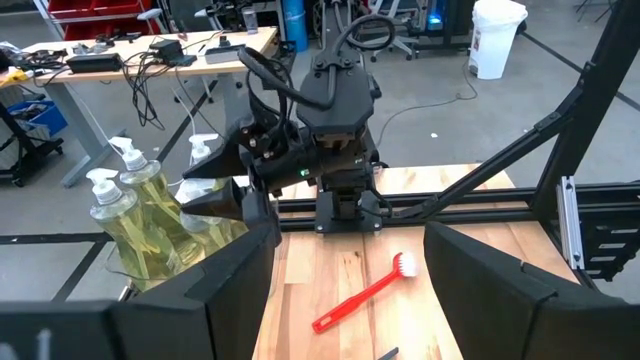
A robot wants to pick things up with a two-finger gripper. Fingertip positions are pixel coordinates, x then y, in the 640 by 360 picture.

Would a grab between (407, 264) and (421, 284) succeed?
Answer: No

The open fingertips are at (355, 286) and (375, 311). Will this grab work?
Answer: Yes

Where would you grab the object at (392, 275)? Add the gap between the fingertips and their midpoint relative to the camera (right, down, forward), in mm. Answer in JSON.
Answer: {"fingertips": [[367, 281], [391, 298]], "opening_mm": 48, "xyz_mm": [91, 172, 520]}

